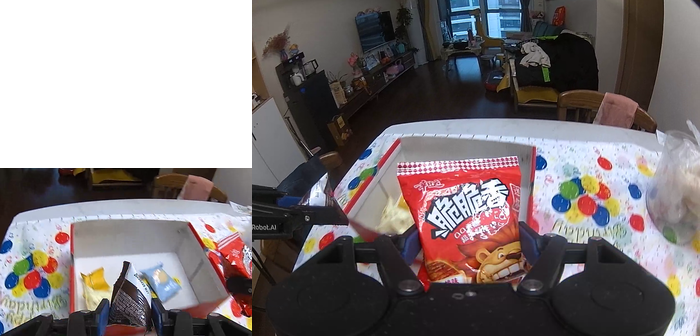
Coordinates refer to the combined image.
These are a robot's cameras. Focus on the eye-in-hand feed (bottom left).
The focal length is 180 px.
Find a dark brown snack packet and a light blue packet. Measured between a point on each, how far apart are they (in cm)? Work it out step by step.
Dark brown snack packet: at (129, 302), depth ≈ 12.8 cm
Light blue packet: at (162, 281), depth ≈ 38.6 cm
Offset across the image ≈ 7.2 cm
Depth offset = 38.6 - 12.8 = 25.8 cm
Straight-line distance = √(offset across the image² + depth offset²) = √(7.2² + 25.8²) = 26.8 cm
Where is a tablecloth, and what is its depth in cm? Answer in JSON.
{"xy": [31, 273], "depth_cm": 37.6}
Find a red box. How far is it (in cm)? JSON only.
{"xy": [194, 253], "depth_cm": 40.4}
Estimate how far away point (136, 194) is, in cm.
208.2
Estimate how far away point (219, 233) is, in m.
0.60
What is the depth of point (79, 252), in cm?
41.7
